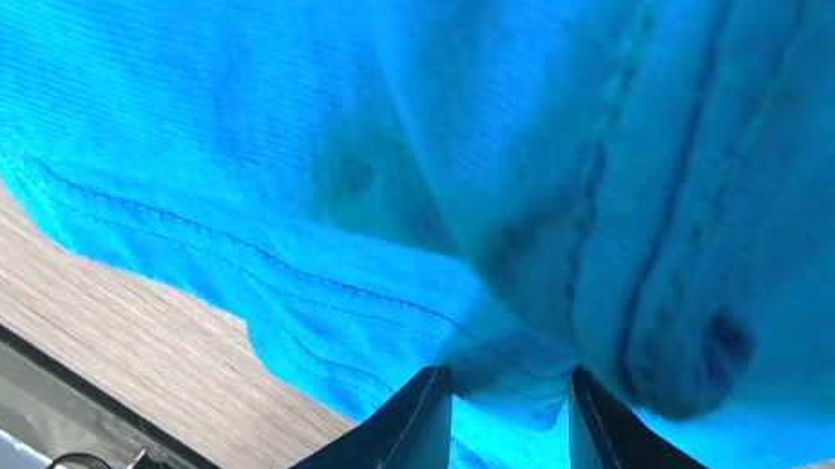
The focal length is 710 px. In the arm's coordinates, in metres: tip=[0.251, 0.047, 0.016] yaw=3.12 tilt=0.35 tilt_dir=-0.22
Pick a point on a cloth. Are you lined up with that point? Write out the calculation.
Cloth: pixel (727, 136)
Going straight down, the gripper lands at: (508, 377)
Offset right in the image ≈ 0.032 m
Offset up in the image ≈ 0.070 m
Image right, in the arm's axes = (cos(yaw), sin(yaw)) = (cos(3.12), sin(3.12)) = (-1.000, 0.022)
Image up, in the arm's axes = (-sin(yaw), cos(yaw)) = (-0.022, -1.000)
Move = offset right * image right + offset up * image up = 0.032 * (-1.000, 0.022) + 0.070 * (-0.022, -1.000) = (-0.034, -0.069) m
Goal = tip + move = (0.251, 0.047) + (-0.034, -0.069) = (0.217, -0.022) m
Distance to move = sqrt((-0.034)^2 + (-0.069)^2) = 0.077 m
Lined up (within 0.02 m)? 0.077 >= 0.02, so no
